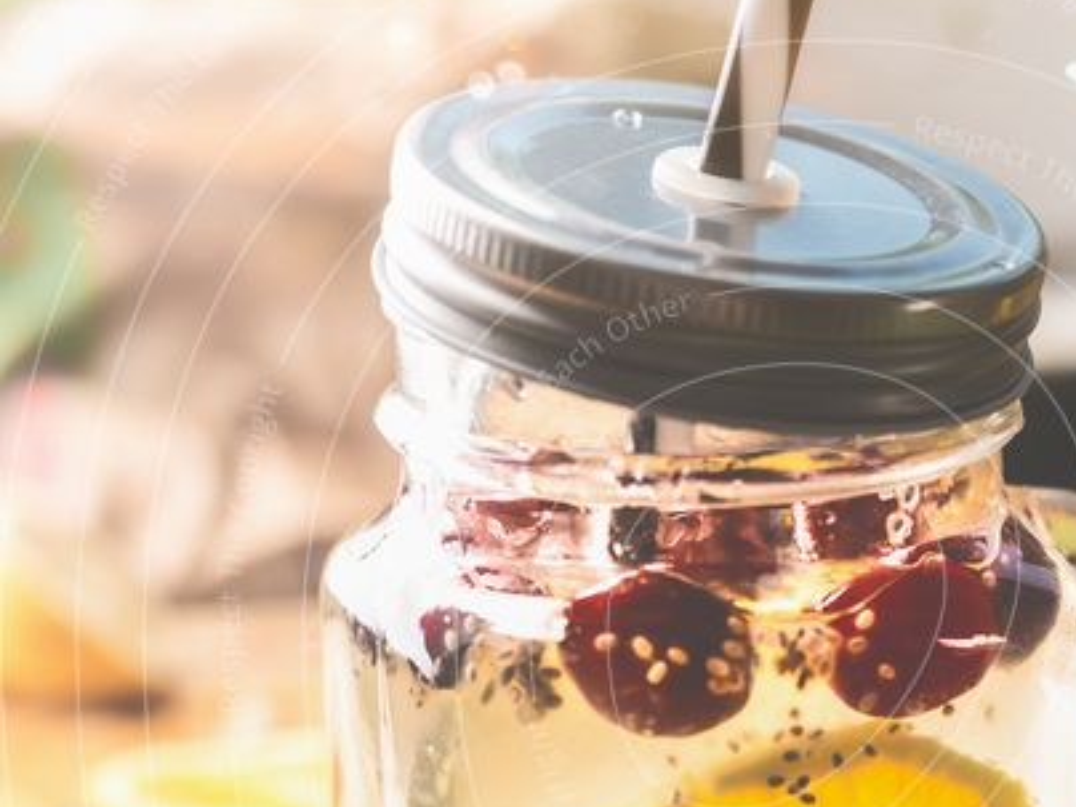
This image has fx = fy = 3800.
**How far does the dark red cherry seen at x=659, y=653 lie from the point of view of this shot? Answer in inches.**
15.4 in

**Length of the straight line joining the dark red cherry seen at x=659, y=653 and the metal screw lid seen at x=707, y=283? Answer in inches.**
1.6 in

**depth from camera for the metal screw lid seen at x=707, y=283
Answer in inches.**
14.7 in

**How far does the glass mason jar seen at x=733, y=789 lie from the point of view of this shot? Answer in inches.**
15.7 in

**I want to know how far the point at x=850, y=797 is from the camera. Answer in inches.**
15.8 in

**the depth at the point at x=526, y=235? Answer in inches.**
14.8 in

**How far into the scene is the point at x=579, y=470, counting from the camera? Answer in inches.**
15.7 in

